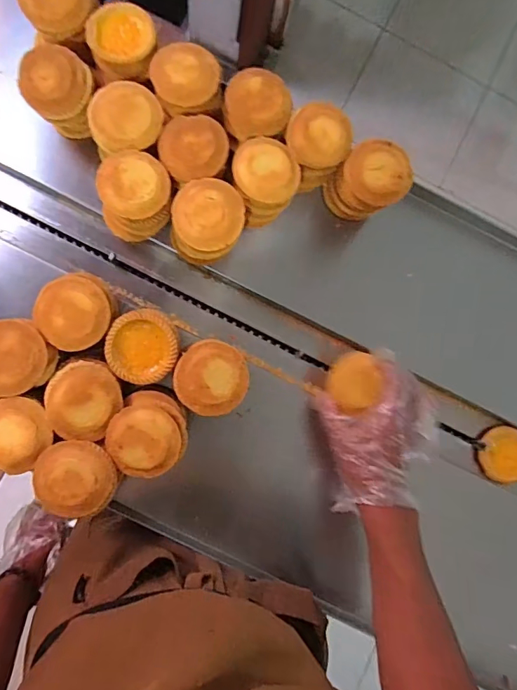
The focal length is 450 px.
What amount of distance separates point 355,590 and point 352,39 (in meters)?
1.591

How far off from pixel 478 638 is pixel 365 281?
0.546 metres

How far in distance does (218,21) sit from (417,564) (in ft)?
4.487

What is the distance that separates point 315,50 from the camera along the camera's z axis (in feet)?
4.884

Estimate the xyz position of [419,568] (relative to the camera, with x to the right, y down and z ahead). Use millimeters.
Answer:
(148, 206, 430)

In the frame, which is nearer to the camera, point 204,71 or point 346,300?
point 204,71

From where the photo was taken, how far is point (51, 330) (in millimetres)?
427

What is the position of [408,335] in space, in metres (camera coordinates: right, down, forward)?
(0.269, -0.017, 0.825)

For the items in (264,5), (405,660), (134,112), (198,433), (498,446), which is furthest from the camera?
(264,5)

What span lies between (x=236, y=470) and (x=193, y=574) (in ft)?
1.314

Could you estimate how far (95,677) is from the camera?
270 mm

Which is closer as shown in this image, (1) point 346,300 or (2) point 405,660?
(2) point 405,660

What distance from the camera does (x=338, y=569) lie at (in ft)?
1.860

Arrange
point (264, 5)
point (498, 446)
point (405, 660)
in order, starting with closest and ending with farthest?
point (405, 660)
point (498, 446)
point (264, 5)

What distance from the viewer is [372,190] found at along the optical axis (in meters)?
0.480

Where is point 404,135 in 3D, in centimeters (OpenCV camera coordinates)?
(45.5, -65.8, 140.8)

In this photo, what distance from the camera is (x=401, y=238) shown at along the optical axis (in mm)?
785

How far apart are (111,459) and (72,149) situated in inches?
16.63

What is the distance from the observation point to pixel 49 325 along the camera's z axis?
0.427 metres

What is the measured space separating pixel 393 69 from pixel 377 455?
52.75 inches

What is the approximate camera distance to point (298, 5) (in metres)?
1.424

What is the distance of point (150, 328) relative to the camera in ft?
1.474

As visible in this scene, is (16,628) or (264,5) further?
(264,5)
